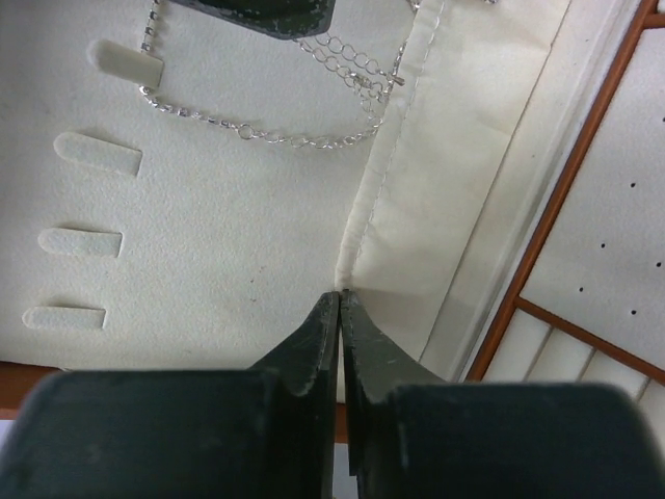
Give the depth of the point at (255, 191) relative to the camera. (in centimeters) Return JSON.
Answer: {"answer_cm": 13.0}
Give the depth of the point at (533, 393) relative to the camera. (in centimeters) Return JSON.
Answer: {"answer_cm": 3.3}
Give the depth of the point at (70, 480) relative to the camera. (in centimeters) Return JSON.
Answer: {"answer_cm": 2.9}
